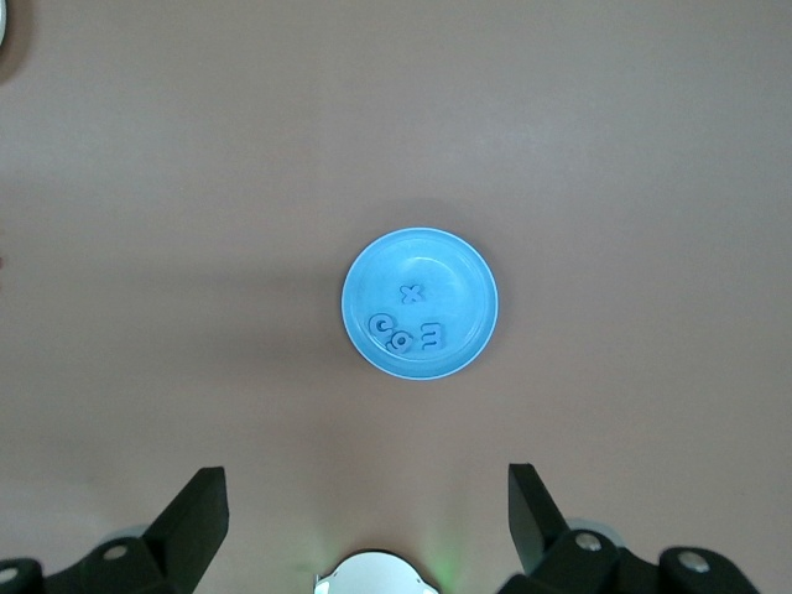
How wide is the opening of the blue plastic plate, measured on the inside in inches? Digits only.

7

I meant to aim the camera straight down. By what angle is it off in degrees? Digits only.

13

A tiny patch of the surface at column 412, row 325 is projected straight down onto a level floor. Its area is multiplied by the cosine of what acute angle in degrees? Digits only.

2

